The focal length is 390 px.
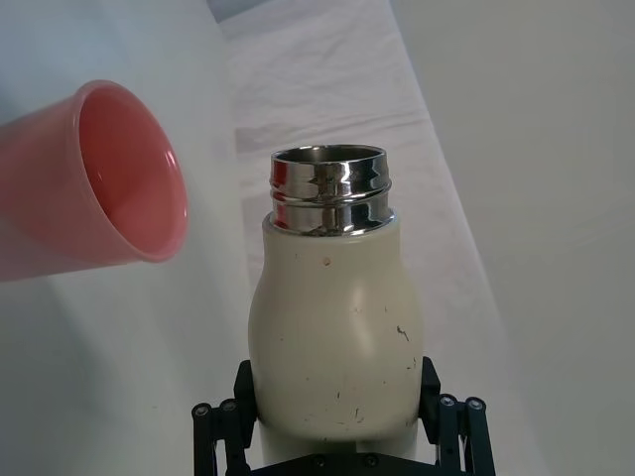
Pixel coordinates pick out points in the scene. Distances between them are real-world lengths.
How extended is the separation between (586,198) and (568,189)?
0.038m

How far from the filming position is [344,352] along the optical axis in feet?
0.435

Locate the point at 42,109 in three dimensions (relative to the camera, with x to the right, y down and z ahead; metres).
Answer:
(-0.091, -0.044, 0.126)

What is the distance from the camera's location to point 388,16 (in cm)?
70.8

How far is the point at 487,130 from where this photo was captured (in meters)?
0.881

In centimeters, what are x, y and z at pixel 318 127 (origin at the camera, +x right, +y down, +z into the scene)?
(-0.3, -19.3, 64.6)

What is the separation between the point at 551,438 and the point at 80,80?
80.6 centimetres

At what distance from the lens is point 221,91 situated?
1.881 feet

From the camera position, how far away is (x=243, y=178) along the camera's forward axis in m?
0.633

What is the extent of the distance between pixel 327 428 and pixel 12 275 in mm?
132

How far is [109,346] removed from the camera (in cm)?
22.5

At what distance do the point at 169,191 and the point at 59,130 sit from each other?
5.9 centimetres

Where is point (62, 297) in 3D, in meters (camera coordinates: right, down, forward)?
(-0.133, 0.027, 0.199)

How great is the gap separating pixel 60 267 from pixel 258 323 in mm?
75

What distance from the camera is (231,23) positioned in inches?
30.06

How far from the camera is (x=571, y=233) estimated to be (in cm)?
76.8

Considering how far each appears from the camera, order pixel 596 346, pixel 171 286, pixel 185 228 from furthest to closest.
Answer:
pixel 596 346 > pixel 171 286 > pixel 185 228

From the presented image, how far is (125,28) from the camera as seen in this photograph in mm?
330

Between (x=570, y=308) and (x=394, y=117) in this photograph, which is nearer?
(x=394, y=117)

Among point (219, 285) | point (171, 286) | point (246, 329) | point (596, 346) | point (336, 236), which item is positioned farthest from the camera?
point (596, 346)

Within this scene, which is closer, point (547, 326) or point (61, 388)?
point (61, 388)

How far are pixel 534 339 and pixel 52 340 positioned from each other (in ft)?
2.477

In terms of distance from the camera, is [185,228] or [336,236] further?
[185,228]
